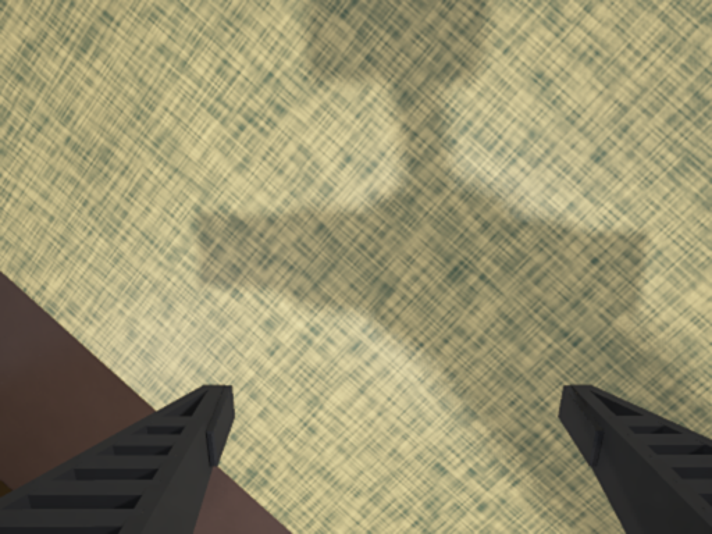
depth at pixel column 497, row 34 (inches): 7
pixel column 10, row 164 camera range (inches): 8
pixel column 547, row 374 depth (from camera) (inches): 8
